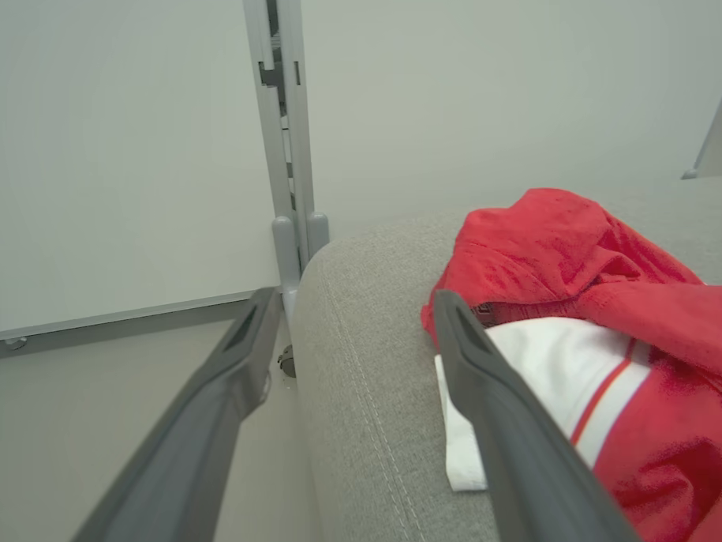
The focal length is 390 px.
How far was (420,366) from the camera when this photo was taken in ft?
0.883

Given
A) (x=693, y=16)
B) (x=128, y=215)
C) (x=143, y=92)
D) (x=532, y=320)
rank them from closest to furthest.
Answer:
(x=532, y=320) → (x=143, y=92) → (x=128, y=215) → (x=693, y=16)

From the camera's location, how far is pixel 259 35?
614mm

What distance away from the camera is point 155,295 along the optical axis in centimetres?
77.6

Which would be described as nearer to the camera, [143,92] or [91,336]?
[143,92]

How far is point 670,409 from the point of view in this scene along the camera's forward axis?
15.6 centimetres

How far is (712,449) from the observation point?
0.451 ft

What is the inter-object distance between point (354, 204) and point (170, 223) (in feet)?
1.170

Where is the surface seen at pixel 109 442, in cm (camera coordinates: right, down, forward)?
(-42.7, 28.9, 60.6)

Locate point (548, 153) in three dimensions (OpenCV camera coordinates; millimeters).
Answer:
(400, -251, 850)

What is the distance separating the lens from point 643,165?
3.060ft

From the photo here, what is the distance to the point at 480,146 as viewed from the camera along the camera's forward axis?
31.51 inches

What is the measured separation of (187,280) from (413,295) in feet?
1.967

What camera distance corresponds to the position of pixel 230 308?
3.012 ft

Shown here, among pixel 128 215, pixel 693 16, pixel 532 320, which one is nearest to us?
pixel 532 320

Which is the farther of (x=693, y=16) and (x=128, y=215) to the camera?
(x=693, y=16)

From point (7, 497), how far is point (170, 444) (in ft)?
2.490

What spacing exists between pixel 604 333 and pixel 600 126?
819mm

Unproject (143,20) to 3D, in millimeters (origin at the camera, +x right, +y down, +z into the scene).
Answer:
(-320, -370, 562)

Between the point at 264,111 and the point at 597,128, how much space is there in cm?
69.5

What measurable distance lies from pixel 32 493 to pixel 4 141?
557 mm

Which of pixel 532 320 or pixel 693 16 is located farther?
pixel 693 16

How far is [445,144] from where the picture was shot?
779 millimetres
